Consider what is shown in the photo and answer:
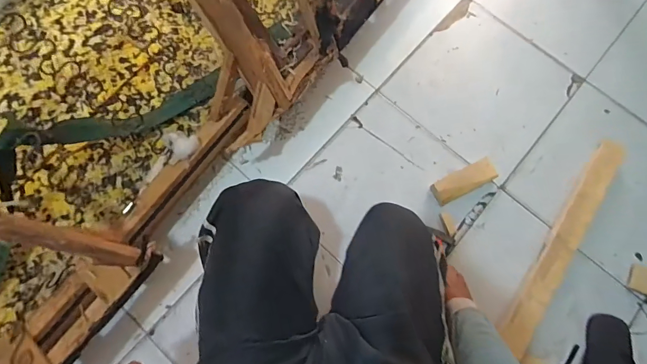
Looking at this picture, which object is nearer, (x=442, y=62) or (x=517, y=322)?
(x=517, y=322)

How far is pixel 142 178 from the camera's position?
0.793m

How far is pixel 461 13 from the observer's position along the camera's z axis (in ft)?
3.414

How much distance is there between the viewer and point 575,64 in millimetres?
1010

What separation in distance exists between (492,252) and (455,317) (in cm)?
31.0

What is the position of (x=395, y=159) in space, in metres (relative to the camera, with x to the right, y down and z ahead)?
(0.179, -0.057, 0.955)

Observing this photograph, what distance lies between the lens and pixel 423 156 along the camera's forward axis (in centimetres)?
96.1

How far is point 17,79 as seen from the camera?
79.5 cm

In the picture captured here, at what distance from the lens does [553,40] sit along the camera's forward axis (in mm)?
1036

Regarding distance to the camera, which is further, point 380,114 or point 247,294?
point 380,114

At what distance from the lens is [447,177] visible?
2.959 ft

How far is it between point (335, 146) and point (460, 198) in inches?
12.83

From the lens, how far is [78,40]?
2.663ft

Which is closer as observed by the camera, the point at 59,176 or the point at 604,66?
the point at 59,176

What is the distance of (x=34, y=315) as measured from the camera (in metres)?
0.723

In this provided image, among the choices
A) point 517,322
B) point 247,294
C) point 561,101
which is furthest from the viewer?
point 561,101

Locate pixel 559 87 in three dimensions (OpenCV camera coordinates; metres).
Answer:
(0.604, -0.243, 0.964)

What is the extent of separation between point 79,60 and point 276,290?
2.124ft

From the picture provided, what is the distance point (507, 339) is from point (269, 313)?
1.944 feet

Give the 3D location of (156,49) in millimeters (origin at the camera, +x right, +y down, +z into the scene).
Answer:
(-353, -281, 814)

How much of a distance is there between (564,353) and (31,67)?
1271 mm

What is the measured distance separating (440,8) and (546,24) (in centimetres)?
29.8

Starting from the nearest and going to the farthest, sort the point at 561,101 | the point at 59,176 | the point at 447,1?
the point at 59,176
the point at 561,101
the point at 447,1
